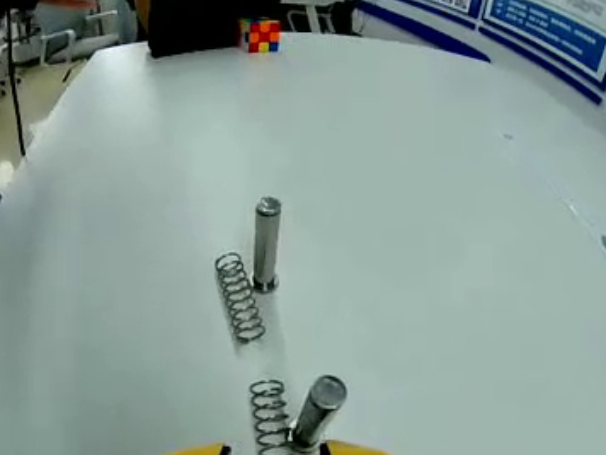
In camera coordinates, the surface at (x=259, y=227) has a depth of 6.6in.
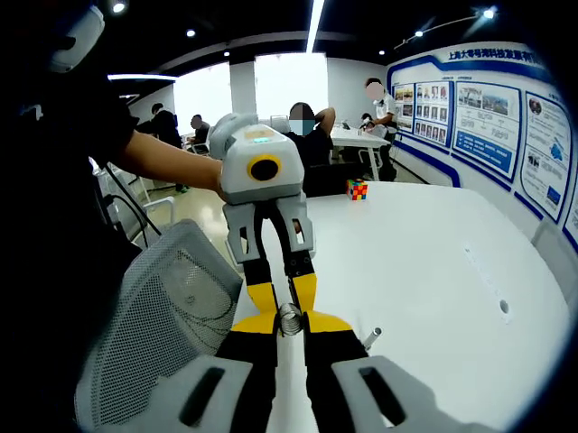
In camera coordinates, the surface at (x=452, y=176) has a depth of 77.5in.
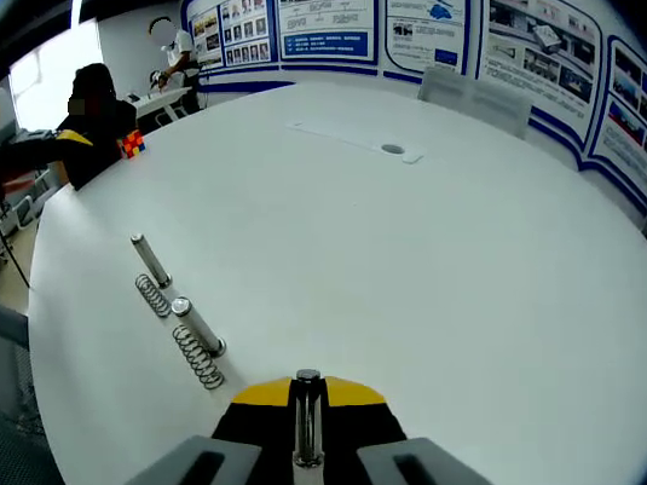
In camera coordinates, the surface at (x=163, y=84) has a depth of 69.5in.
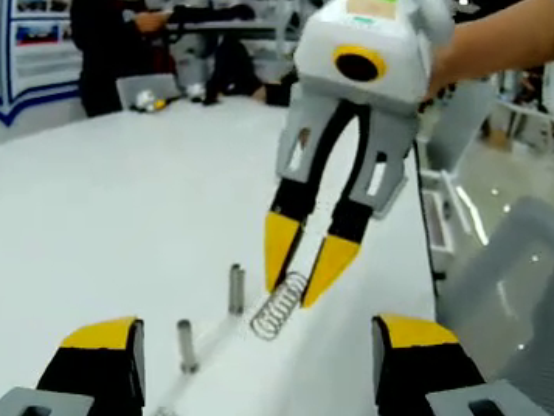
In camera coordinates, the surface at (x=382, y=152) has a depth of 7.3in.
